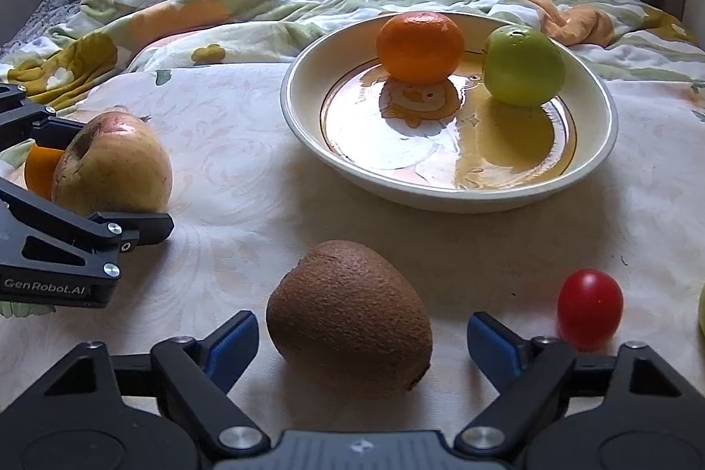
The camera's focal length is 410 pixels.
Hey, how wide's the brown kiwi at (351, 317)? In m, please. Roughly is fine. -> 0.05
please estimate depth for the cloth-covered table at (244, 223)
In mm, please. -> 204
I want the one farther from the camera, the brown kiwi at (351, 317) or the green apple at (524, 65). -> green apple
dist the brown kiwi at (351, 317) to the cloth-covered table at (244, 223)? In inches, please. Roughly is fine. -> 4
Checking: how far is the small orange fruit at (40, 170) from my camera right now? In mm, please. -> 196
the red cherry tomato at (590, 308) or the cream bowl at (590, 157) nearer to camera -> red cherry tomato
